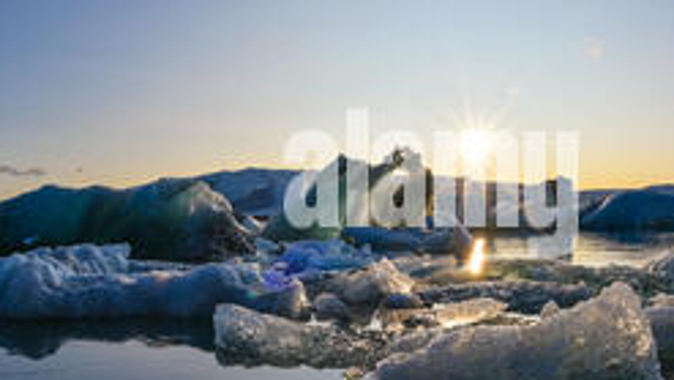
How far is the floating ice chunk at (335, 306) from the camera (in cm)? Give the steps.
Opposite edges: (313, 307), (349, 307)
True span ≈ 34.1 cm
Span in the image = 349 − 313 = 36 px
Focal length ≈ 690 px
Depth = focal length × true span ÷ span in the image = 690 × 34.1 ÷ 36 = 653.6 cm
